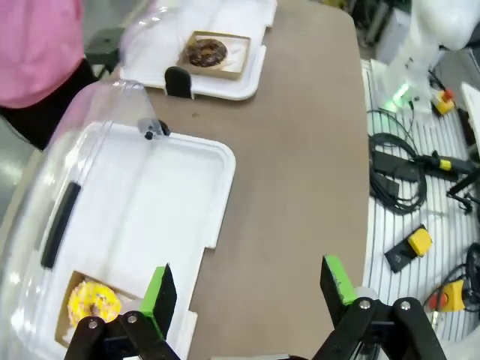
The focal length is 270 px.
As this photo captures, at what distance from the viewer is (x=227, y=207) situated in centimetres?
44.6

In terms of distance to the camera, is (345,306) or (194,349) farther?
(194,349)

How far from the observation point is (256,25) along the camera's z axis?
0.642 meters

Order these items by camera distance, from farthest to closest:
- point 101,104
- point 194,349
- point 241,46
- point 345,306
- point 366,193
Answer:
1. point 241,46
2. point 366,193
3. point 194,349
4. point 101,104
5. point 345,306

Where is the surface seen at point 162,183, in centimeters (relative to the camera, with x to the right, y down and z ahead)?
(-13.0, -0.1, 45.0)

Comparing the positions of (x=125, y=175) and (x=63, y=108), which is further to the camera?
(x=63, y=108)

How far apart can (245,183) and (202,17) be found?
0.515m

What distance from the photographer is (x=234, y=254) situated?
1.363 feet

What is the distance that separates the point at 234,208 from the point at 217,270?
0.106m

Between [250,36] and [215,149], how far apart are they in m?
0.363

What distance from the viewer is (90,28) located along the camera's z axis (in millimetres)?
1905

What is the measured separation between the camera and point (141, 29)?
15.38 inches

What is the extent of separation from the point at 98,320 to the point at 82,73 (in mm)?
732

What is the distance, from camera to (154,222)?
1.386 feet

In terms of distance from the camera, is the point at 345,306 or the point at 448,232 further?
the point at 448,232

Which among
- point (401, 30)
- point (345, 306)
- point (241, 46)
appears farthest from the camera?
point (401, 30)

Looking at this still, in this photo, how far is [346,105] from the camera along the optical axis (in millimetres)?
555

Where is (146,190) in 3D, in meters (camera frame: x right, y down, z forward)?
(-0.158, 0.012, 0.443)

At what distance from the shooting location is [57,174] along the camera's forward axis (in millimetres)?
251

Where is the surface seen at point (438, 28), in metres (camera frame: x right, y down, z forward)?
(0.496, -0.389, 0.462)

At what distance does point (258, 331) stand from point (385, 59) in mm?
2121

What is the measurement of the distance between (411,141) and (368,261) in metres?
0.401

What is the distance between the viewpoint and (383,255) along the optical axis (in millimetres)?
572
